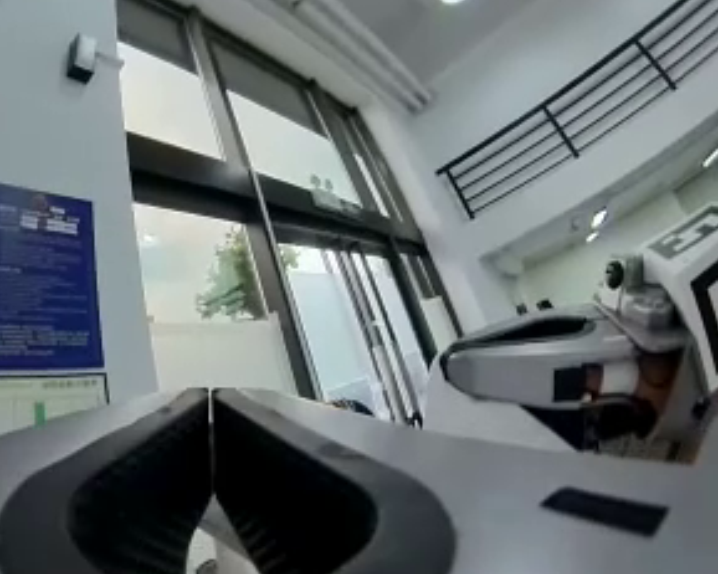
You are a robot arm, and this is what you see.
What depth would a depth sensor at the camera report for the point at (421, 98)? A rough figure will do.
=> around 566 centimetres
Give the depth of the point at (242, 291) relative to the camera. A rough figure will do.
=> around 177 centimetres
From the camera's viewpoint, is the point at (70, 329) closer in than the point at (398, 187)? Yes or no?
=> yes
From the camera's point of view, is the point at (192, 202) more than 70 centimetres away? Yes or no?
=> yes
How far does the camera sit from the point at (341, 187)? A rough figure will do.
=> around 343 centimetres
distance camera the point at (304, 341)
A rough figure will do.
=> around 183 centimetres
